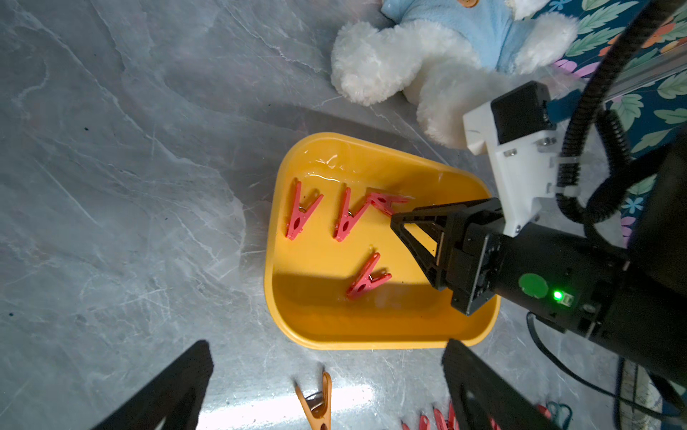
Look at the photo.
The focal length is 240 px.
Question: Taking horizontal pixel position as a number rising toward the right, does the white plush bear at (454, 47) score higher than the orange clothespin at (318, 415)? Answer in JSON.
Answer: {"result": "yes"}

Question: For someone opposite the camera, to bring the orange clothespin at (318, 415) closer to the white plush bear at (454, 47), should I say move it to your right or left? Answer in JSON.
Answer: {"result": "left"}

